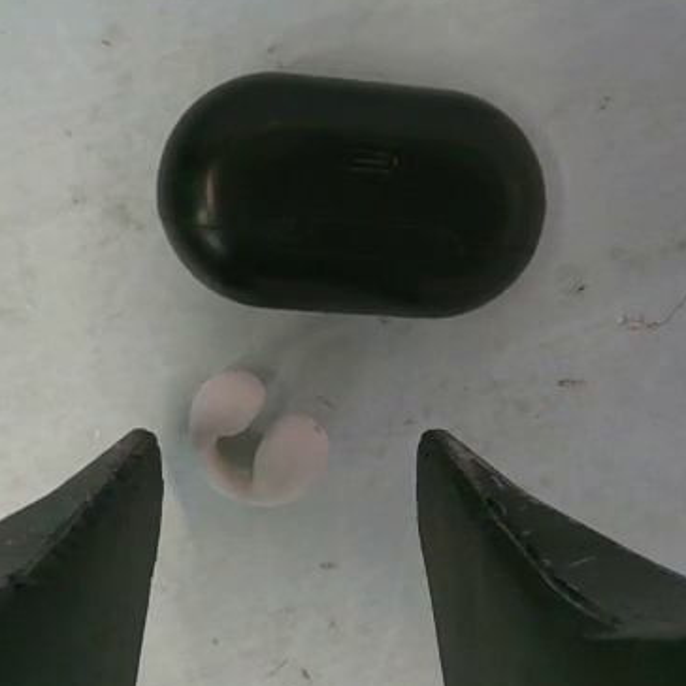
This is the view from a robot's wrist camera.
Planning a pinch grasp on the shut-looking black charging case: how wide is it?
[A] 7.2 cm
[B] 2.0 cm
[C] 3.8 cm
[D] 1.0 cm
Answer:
C
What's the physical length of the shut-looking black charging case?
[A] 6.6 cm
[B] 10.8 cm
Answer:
A
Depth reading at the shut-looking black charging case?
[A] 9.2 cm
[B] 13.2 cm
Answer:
B
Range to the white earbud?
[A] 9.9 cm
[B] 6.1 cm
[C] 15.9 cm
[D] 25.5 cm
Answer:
C
